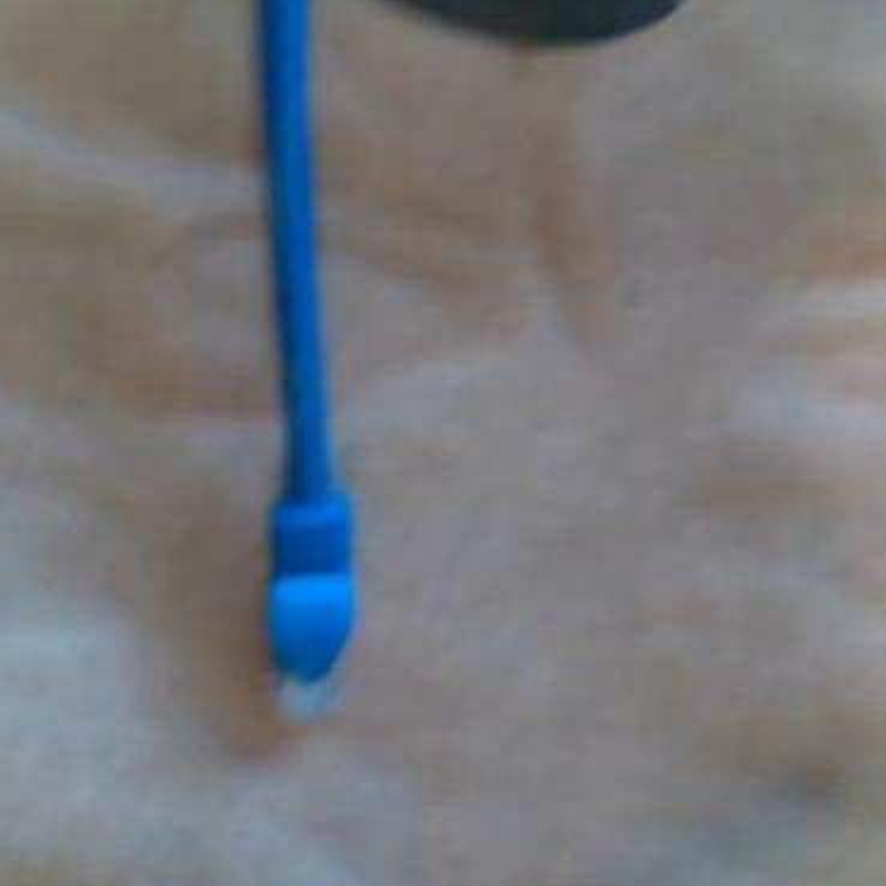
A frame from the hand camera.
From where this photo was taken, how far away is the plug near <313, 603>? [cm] 24.0 cm
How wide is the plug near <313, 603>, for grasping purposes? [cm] 1.4 cm
